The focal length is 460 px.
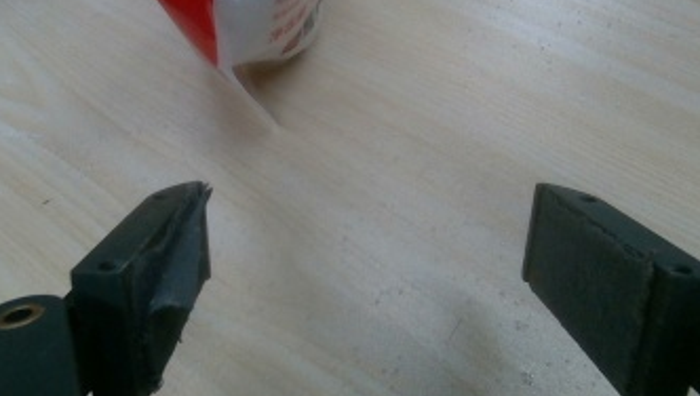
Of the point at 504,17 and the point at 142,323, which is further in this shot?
the point at 504,17

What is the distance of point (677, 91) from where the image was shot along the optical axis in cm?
16.8

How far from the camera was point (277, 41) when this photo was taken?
141mm

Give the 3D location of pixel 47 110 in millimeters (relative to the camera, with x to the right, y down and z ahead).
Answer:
(-113, -33, 162)

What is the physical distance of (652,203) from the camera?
0.147 meters

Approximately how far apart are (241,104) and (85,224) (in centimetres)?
6.6

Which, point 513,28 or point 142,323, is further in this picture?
point 513,28

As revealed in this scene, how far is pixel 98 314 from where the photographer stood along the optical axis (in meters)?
0.063

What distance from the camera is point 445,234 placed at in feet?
0.462

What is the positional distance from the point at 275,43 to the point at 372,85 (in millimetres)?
42

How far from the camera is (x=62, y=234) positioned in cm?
14.0

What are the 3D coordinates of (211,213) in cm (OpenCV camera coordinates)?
(-4.4, 0.5, 14.3)

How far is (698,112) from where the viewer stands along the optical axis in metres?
0.164

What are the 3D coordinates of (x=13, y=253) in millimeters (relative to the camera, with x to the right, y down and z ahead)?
(-104, 17, 136)

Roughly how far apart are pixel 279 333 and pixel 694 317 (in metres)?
0.092

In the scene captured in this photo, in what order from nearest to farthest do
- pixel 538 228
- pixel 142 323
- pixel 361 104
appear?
pixel 142 323 < pixel 538 228 < pixel 361 104

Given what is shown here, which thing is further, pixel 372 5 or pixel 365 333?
pixel 372 5

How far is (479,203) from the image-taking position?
0.146m

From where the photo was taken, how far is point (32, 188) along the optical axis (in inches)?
5.79

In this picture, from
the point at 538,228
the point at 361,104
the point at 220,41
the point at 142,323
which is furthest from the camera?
the point at 361,104

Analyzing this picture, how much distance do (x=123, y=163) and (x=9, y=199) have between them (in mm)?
38

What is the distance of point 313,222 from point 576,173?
0.283ft

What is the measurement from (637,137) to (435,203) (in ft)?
0.245
